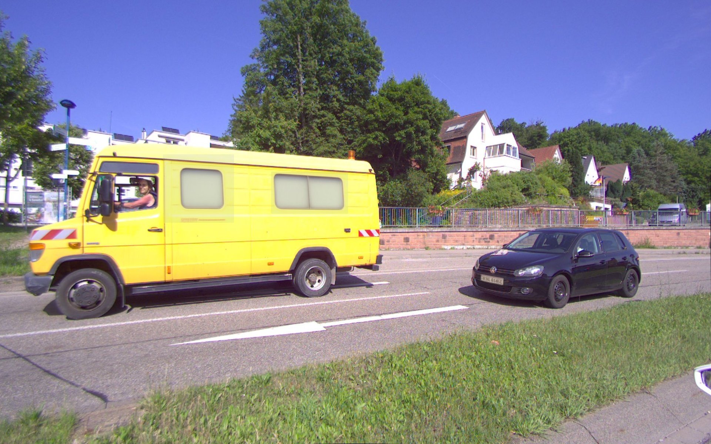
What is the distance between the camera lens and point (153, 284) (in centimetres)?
625

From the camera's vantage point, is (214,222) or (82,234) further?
(214,222)

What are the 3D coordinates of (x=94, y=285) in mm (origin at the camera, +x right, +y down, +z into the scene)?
(-4809, 1061, 6651)

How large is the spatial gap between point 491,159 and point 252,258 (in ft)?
123

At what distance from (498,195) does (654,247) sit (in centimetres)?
1044

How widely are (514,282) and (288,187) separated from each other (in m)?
4.65

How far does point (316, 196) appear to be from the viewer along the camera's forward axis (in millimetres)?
7469

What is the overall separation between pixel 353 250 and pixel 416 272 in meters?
3.36

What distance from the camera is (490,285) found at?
281 inches

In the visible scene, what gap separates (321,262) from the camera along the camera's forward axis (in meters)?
7.32

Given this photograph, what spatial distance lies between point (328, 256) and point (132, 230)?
3647 mm

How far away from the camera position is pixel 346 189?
775cm

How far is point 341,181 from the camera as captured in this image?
25.2ft

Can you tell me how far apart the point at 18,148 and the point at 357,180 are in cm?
1881

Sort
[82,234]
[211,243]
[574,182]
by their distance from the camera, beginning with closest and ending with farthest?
1. [82,234]
2. [211,243]
3. [574,182]

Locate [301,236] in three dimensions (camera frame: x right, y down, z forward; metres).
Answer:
(-1.12, 0.23, 7.16)

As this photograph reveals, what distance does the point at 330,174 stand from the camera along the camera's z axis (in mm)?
7591

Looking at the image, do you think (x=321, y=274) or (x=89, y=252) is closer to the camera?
(x=89, y=252)

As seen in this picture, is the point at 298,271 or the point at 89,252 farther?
the point at 298,271

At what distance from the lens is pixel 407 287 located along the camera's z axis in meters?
8.22

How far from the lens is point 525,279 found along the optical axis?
22.2 feet

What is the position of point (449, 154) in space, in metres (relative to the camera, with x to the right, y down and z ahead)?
(9.70, -7.16, 38.73)

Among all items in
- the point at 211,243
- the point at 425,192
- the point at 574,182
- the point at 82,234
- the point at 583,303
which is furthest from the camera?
the point at 574,182
